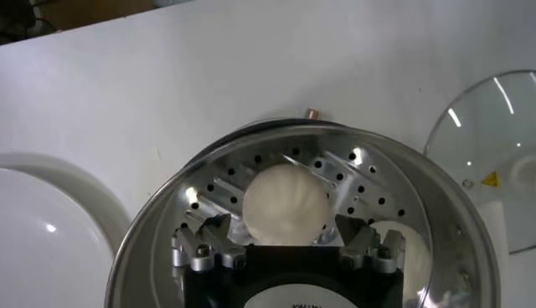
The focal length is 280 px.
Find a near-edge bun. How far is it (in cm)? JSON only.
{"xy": [285, 205], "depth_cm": 21.7}
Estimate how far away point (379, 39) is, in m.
0.39
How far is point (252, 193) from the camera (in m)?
0.23
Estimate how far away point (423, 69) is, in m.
0.40
